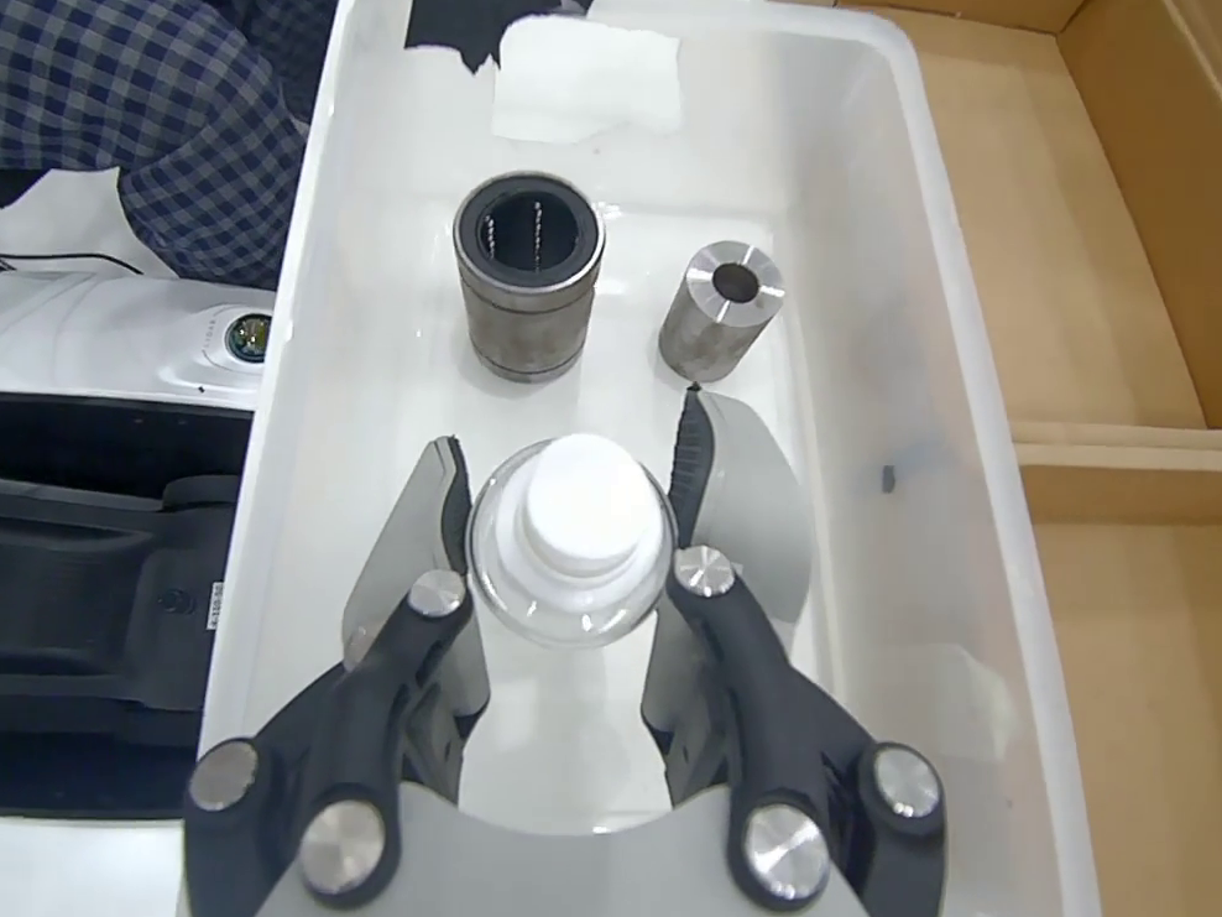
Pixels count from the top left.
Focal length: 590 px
1. longest dimension the silver metal cylinder at pixel <729, 295>
Options: 61 mm | 107 mm | 35 mm
61 mm
2. Am I right that the silver metal cylinder at pixel <729, 295> is wider than 20 mm?
Options: No | Yes
Yes
